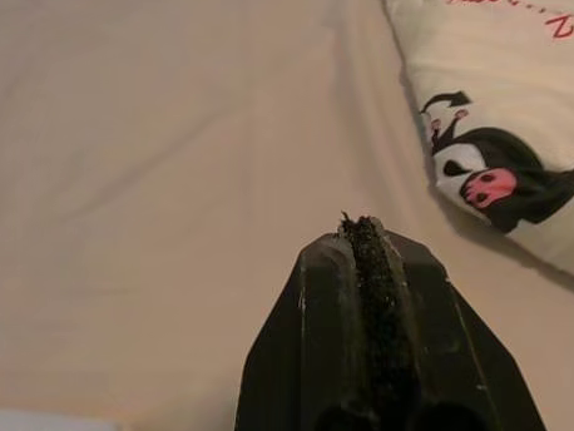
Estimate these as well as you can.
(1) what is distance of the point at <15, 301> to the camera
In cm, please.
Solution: 42.4
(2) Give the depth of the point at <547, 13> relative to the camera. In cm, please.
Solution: 52.5
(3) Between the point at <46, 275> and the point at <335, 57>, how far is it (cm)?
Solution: 37.1
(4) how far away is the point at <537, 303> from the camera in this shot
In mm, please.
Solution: 387
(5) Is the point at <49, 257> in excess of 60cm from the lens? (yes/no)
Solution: no
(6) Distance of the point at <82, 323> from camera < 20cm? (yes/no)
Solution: no
